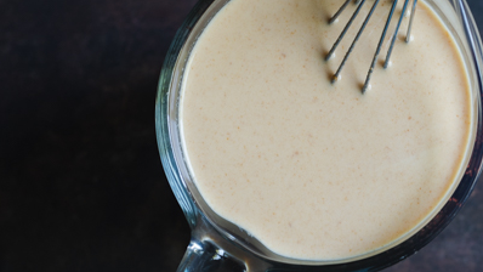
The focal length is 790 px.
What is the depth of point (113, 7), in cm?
38.0
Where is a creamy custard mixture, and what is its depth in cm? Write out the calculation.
Location: (318, 124)
Edges: (194, 46), (452, 192)
Span in pixels = √((452 - 194)² + (192 - 46)²) = 296 px
Physical span ≈ 11.9 cm
Depth = focal length × physical span / span in pixels = 790 × 11.9 / 296 = 31.8 cm
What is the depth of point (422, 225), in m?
0.329
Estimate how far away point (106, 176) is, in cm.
38.1
